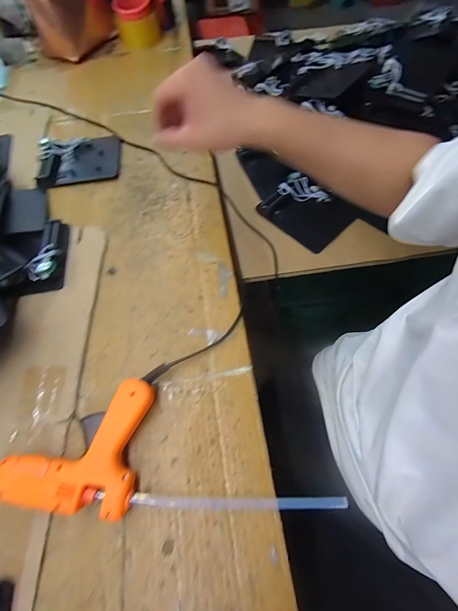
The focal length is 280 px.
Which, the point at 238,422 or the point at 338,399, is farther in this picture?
the point at 338,399

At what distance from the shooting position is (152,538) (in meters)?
0.240

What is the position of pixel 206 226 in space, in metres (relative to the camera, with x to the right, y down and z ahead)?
(-0.032, -0.113, 0.401)

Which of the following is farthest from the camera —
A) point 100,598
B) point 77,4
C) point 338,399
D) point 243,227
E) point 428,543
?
point 77,4

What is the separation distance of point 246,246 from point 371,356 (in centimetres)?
23.1

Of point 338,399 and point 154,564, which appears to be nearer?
point 154,564

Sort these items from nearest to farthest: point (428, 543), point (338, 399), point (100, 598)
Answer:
point (100, 598), point (428, 543), point (338, 399)

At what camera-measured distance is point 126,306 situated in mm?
347

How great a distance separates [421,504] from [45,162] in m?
0.664

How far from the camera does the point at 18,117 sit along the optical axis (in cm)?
55.9

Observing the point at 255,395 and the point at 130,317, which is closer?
the point at 255,395

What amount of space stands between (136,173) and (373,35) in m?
0.578

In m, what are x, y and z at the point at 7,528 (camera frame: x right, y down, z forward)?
(-0.194, 0.196, 0.245)

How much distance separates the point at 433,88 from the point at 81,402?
76.6 cm

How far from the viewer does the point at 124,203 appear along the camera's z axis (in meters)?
0.429

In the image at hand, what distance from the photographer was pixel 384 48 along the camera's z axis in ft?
1.788

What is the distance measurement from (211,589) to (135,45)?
1.024 m

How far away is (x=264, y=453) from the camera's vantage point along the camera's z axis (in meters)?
0.269

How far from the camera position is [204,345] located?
0.317m

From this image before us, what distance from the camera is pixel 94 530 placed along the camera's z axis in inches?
9.59

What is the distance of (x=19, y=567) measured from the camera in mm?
231

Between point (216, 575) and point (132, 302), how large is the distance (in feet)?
0.910

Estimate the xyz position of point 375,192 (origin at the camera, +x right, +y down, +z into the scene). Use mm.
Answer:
(170, -131, 324)
